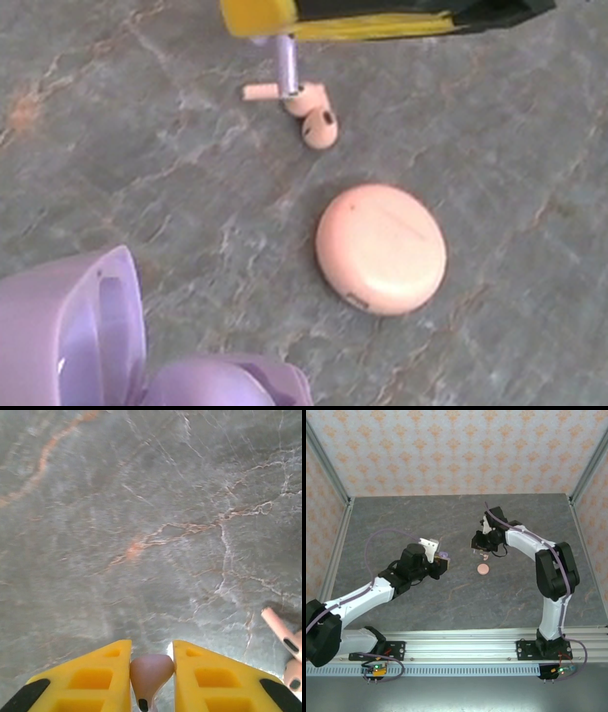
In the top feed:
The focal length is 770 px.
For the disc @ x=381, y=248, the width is 2 in.
